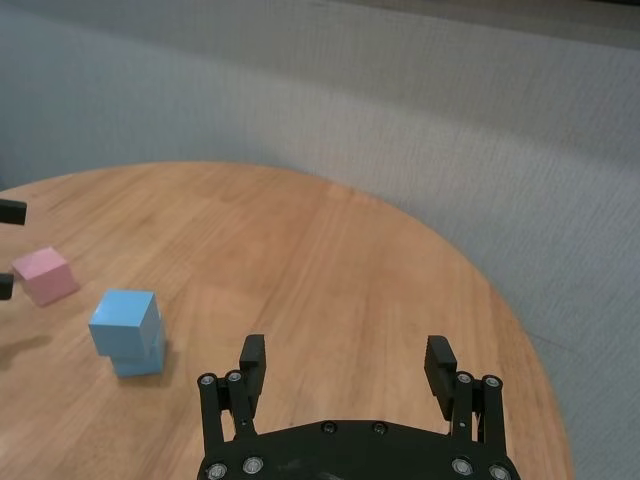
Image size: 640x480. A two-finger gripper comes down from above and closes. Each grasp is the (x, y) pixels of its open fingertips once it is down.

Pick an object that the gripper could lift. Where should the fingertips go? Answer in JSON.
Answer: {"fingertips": [[74, 385], [175, 301]]}

